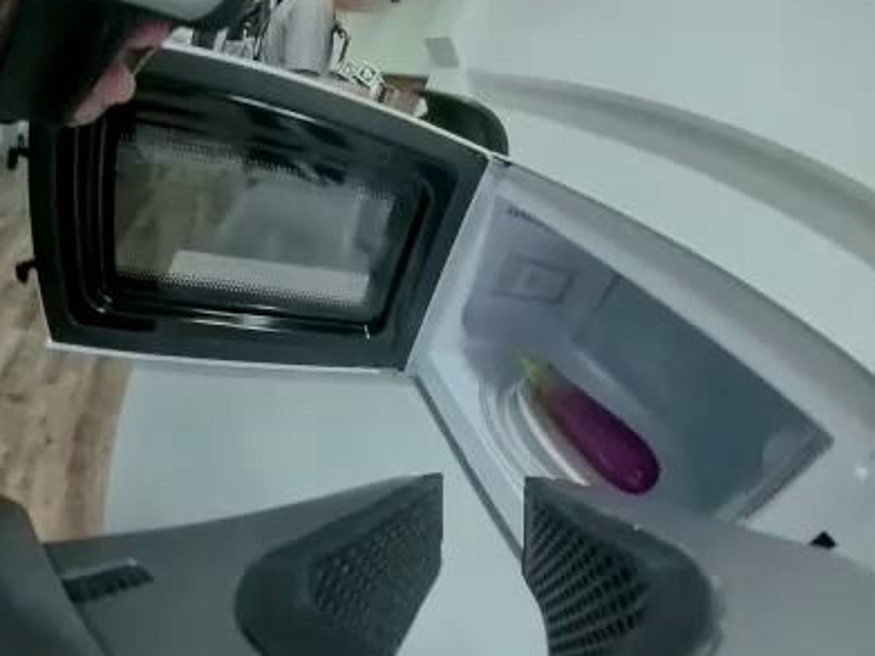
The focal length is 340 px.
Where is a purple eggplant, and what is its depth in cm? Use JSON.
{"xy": [600, 437], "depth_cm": 29.4}
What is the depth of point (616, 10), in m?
1.16
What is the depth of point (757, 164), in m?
0.94
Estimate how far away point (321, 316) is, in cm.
30.0
